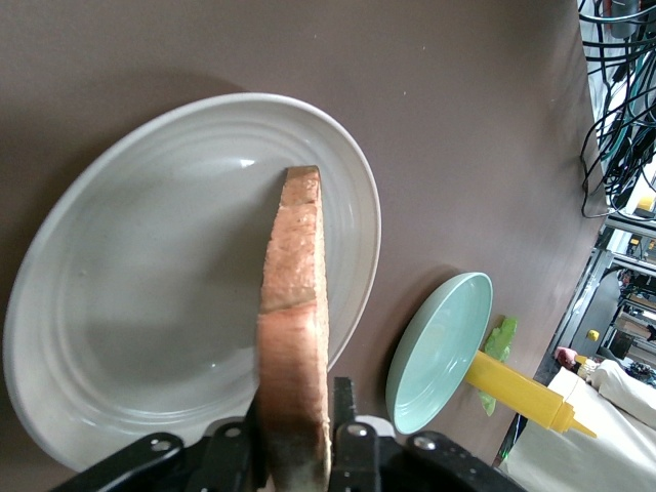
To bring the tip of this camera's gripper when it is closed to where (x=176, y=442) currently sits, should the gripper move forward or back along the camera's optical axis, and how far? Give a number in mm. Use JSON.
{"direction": "back", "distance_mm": 54}

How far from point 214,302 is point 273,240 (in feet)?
0.299

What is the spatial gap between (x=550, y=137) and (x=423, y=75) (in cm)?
33.2

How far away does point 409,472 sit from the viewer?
0.105 meters

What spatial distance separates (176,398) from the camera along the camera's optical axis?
201 mm

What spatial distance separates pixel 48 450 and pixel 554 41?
53.0 cm

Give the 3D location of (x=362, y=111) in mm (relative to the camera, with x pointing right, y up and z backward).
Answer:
(19, 86, -244)

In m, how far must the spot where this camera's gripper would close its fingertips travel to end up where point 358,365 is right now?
0.199

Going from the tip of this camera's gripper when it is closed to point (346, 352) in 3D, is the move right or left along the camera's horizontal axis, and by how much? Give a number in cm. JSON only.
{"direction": "right", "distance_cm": 2.3}

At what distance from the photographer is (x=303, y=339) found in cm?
10.1

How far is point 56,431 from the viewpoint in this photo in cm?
15.2

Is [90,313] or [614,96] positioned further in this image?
[614,96]

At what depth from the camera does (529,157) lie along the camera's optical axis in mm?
488

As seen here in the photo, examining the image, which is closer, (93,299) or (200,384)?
(93,299)

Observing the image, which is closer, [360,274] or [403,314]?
[360,274]

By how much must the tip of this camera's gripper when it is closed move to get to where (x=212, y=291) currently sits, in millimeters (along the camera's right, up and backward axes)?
(-50, 41, -37)

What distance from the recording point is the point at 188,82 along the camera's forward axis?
0.164 m

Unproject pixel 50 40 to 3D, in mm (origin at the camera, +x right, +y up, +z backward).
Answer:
(-92, 68, -128)

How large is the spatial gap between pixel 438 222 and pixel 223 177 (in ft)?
0.788

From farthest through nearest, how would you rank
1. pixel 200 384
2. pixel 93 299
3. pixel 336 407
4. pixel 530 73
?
pixel 530 73
pixel 200 384
pixel 93 299
pixel 336 407

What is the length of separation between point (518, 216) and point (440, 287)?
0.211 m

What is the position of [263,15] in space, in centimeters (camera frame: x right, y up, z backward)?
(-3.0, 10.6, -17.7)

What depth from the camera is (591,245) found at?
1102 mm

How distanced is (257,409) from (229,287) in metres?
0.108

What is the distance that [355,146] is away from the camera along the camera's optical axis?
0.211 meters

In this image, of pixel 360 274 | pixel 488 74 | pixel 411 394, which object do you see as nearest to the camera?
pixel 360 274

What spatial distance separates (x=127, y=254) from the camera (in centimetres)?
16.1
